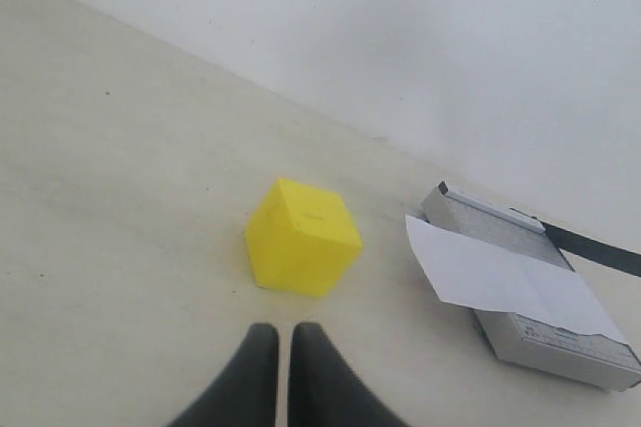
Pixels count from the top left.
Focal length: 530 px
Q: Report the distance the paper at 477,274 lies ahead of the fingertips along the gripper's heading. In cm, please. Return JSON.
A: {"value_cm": 35.5}
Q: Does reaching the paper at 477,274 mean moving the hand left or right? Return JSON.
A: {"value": "right"}
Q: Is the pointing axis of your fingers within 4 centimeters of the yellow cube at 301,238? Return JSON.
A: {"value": false}
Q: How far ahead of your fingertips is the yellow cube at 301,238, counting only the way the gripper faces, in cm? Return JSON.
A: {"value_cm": 23.9}
